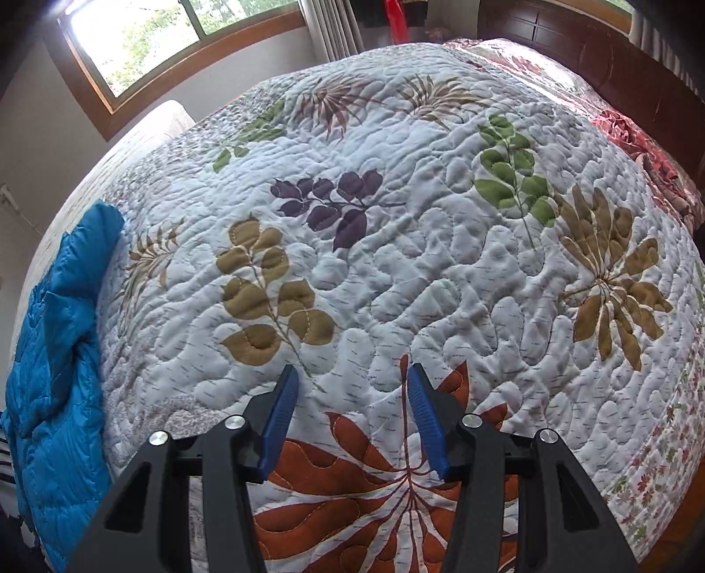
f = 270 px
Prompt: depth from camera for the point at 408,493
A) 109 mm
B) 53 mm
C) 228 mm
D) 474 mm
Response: A

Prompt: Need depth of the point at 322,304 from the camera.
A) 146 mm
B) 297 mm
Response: A

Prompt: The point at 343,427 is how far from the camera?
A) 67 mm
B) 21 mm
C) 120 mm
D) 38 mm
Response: C

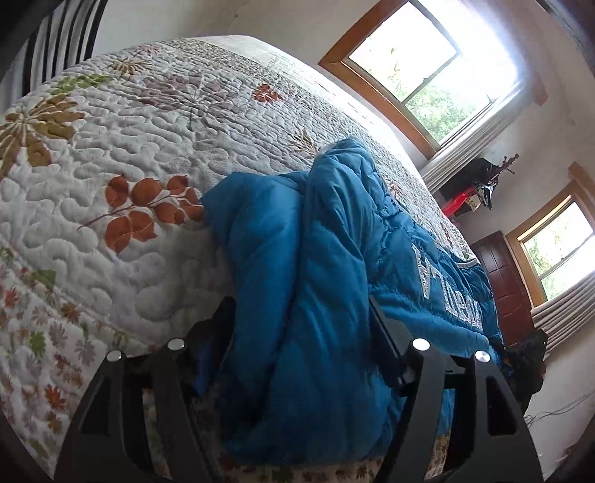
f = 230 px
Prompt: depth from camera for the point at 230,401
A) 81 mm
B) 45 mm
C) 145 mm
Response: A

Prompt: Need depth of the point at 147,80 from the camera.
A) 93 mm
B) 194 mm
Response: B

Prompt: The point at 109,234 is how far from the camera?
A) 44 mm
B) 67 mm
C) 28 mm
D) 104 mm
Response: D

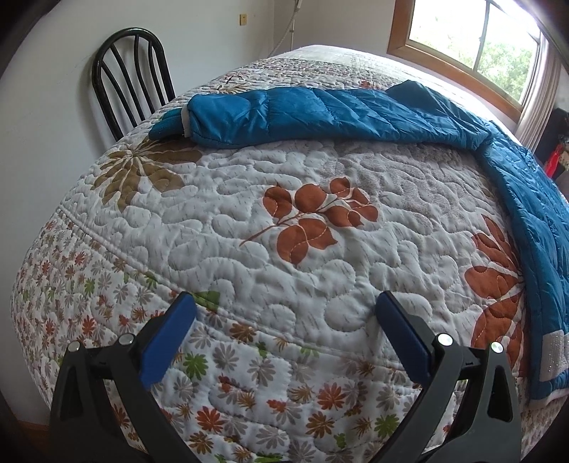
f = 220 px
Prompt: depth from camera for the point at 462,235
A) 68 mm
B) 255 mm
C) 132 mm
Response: C

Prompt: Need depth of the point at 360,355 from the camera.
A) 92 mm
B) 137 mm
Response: A

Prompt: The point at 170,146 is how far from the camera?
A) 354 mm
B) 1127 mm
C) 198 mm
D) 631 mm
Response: C

